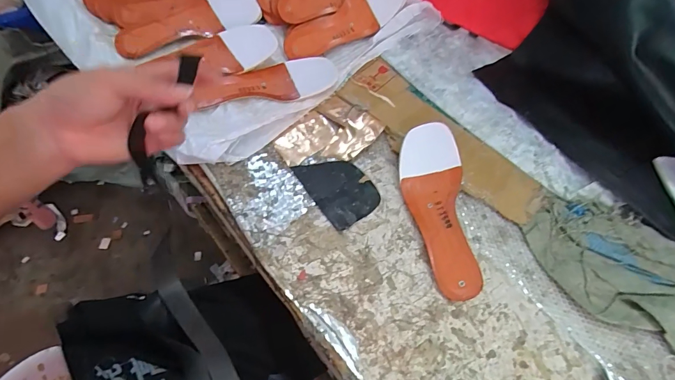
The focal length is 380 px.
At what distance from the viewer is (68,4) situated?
0.646 meters

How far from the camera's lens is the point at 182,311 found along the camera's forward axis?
424mm

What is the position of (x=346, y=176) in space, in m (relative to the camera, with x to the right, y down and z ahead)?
(0.012, -0.018, 0.503)

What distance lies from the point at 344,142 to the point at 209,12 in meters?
0.346

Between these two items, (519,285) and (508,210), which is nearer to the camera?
(519,285)

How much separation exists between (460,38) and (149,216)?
3.659ft

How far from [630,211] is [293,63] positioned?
0.510 m

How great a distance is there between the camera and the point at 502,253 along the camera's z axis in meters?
0.457

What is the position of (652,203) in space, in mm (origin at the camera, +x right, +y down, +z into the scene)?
(413, 18, 491)

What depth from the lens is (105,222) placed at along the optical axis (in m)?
1.263

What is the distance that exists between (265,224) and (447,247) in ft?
0.730

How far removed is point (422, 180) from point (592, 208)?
21.3cm

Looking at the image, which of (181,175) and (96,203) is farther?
(96,203)

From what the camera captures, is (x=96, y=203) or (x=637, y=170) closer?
(x=637, y=170)

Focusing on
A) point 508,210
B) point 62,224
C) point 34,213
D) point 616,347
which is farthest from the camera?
point 62,224

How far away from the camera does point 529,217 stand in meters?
0.478

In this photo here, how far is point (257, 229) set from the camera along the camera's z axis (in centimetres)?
46.0

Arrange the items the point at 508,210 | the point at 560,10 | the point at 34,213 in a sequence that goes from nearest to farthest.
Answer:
the point at 508,210, the point at 560,10, the point at 34,213

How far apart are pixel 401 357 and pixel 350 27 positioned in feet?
1.616

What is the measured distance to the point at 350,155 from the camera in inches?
20.49

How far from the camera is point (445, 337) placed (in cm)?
40.3

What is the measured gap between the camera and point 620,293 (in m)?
0.428

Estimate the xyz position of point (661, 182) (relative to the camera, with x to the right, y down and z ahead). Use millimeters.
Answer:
(422, -10, 490)
